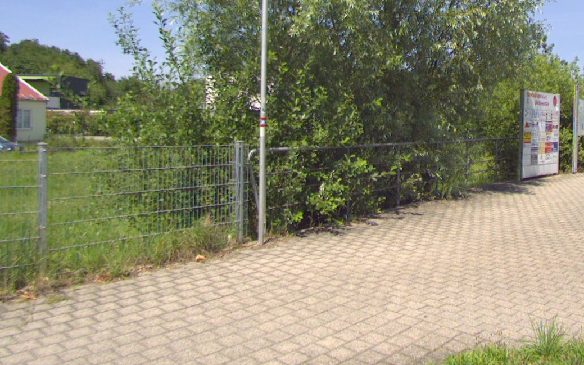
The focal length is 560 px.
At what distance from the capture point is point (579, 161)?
1527 centimetres

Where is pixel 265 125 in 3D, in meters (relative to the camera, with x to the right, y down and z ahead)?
(-0.29, -0.60, 6.15)

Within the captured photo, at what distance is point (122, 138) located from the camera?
7.89 metres

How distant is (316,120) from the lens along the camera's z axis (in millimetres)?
8017

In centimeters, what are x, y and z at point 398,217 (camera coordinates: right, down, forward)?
(152, 48, 788)

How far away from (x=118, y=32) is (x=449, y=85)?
19.6 feet

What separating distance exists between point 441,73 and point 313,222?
435 cm

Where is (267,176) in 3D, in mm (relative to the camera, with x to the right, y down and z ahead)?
(-282, -71, 6784)

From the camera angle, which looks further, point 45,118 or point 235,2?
point 45,118

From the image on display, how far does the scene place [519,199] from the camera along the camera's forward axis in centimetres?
955

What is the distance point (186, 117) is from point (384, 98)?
302 cm

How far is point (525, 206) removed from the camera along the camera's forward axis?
901cm

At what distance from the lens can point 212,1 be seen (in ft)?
24.8

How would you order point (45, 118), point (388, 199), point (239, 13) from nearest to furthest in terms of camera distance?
point (239, 13) → point (388, 199) → point (45, 118)

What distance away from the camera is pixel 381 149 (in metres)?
8.50

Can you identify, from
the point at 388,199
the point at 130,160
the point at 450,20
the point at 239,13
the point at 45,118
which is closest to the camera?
the point at 239,13

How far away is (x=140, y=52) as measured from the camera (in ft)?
27.1

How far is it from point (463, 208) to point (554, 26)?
4.86 metres

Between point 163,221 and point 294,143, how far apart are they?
1777 mm

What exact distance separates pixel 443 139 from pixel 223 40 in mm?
4515

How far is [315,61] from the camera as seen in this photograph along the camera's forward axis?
9.27 m

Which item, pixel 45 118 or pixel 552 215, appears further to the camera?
pixel 45 118

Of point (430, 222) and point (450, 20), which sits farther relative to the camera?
point (450, 20)
